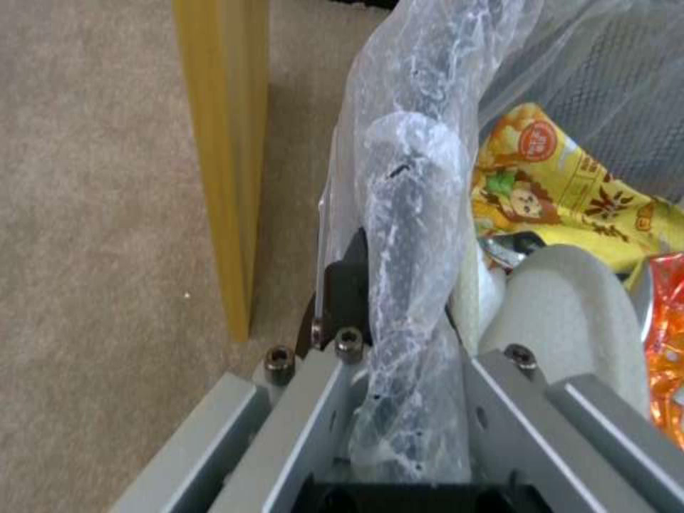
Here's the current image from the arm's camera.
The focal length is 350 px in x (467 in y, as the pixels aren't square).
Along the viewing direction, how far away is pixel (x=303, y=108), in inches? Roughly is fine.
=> 23
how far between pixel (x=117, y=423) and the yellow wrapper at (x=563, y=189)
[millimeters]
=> 414
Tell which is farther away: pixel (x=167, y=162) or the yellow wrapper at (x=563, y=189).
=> pixel (x=167, y=162)
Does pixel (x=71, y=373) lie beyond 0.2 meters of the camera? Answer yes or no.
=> Yes.
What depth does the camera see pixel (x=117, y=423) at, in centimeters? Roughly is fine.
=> 35
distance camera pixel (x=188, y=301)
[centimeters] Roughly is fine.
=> 42
